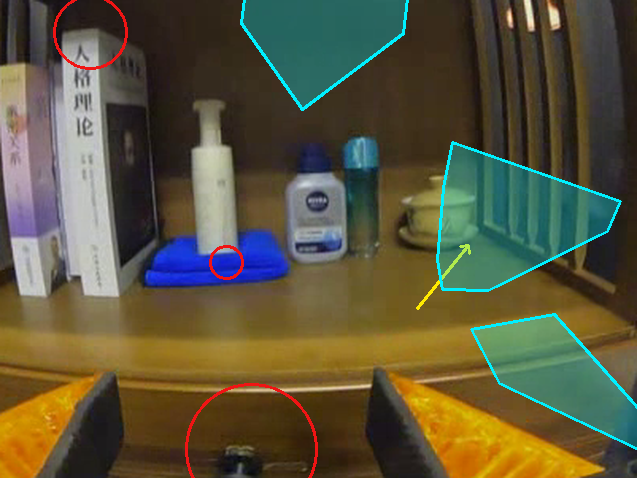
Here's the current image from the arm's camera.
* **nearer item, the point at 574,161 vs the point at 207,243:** The point at 574,161
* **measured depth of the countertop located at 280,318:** 0.390 m
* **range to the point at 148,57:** 0.578 m
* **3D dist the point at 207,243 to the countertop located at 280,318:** 0.166 m
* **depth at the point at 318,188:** 0.516 m
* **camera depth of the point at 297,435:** 0.301 m
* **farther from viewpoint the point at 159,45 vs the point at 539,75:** The point at 159,45
